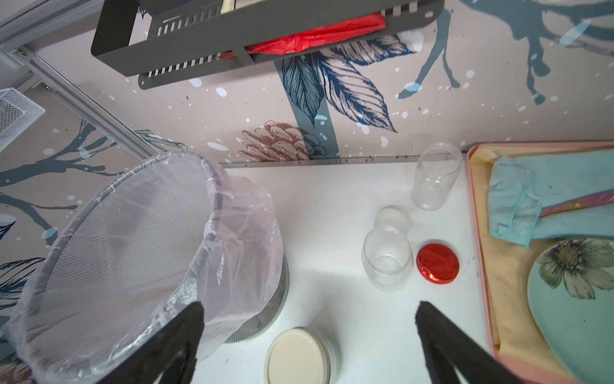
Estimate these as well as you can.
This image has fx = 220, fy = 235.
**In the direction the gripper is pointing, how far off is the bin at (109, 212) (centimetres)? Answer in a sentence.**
Ignoring sideways offset, the bin at (109, 212) is ahead of the fingertips along the tool axis by 19.9 centimeters.

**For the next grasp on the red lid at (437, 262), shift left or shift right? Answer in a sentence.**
The red lid at (437, 262) lies to the gripper's right.

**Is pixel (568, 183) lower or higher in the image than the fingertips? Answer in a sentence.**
Pixel (568, 183) is higher in the image.

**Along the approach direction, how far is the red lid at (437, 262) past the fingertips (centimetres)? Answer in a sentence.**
The fingertips would draw even with the red lid at (437, 262) after a forward move of 21.8 centimeters.

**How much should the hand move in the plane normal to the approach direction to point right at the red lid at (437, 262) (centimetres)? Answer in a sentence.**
The alignment correction needed for the red lid at (437, 262) in the tool frame is 22.0 centimeters to the right and 18.1 centimeters down.

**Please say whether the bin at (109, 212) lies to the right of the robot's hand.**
no

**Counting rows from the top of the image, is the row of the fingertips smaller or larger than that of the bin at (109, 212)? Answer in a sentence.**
The row number is larger for the fingertips.

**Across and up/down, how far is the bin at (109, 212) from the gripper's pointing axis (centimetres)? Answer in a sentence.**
In the gripper's frame, pointing the fingers straight at the bin at (109, 212) calls for a shift of 28.9 centimeters to the left and 7.9 centimeters down.

